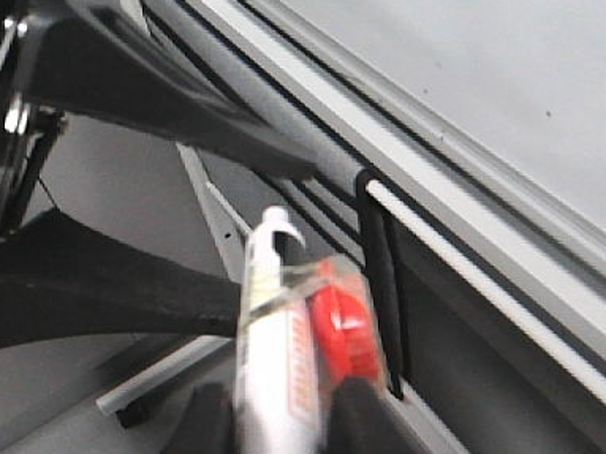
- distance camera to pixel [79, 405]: 134 centimeters.
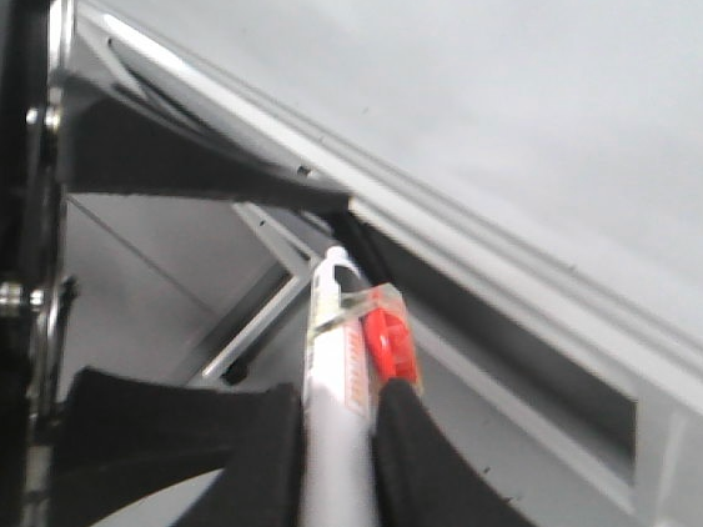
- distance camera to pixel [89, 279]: 106 centimeters.
